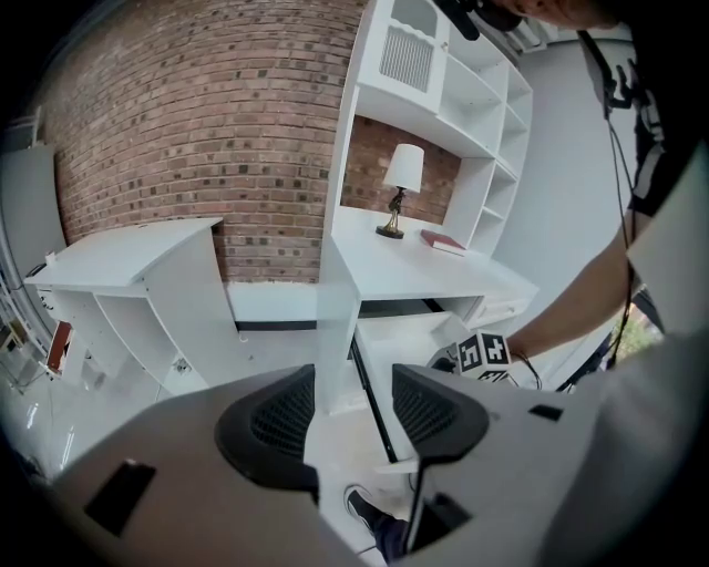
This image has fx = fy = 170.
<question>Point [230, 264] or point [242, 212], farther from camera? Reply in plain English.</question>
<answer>The more distant is point [230, 264].</answer>
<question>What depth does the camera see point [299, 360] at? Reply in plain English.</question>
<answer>Approximately 96.1 cm.</answer>
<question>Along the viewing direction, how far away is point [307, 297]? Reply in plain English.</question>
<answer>I'd say 104.0 cm.</answer>
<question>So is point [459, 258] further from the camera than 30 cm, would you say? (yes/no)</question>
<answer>Yes.</answer>
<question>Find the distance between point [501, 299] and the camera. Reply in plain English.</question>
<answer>I'd estimate 48.2 cm.</answer>
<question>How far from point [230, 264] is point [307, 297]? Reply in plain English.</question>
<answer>Estimated: 49.6 cm.</answer>
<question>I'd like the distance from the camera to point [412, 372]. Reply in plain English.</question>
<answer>The camera is 8.1 cm from point [412, 372].</answer>
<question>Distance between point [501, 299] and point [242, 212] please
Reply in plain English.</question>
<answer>About 117.3 cm.</answer>
